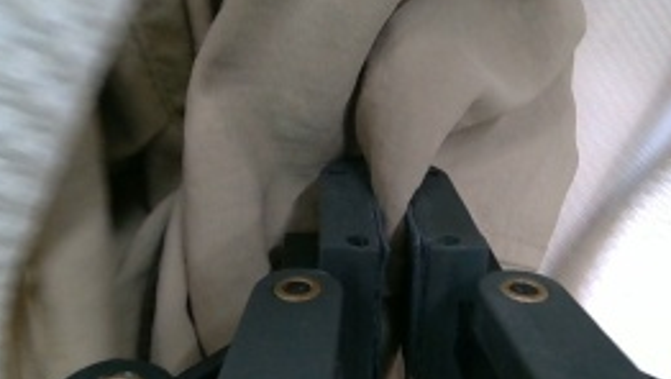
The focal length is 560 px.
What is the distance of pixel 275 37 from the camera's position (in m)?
0.098

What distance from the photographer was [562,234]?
0.498ft

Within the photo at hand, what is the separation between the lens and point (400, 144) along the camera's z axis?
96mm

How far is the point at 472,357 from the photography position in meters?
0.079

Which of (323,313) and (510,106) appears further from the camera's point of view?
(510,106)

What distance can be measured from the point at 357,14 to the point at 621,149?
0.349ft

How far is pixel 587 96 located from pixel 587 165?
25 millimetres

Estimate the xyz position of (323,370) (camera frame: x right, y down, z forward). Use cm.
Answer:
(-0.1, 2.0, 6.0)

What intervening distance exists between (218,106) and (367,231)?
0.037m

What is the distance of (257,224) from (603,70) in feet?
0.425

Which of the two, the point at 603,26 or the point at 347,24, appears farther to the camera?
the point at 603,26

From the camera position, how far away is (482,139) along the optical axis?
4.66 inches

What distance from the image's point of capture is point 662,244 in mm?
148

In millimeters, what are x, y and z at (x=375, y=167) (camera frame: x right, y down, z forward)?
(7, -4, 98)

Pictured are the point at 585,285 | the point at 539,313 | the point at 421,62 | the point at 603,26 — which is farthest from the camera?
the point at 603,26

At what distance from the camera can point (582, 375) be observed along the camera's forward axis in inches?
2.32

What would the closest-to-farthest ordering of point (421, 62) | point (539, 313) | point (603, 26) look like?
point (539, 313)
point (421, 62)
point (603, 26)

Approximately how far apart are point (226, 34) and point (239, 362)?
0.060 meters

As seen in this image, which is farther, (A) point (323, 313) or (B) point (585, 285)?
(B) point (585, 285)

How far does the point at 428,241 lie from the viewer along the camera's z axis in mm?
81

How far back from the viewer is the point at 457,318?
0.270 feet

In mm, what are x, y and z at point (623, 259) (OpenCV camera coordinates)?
(77, 19, 146)

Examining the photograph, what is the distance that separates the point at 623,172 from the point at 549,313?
10.9 cm
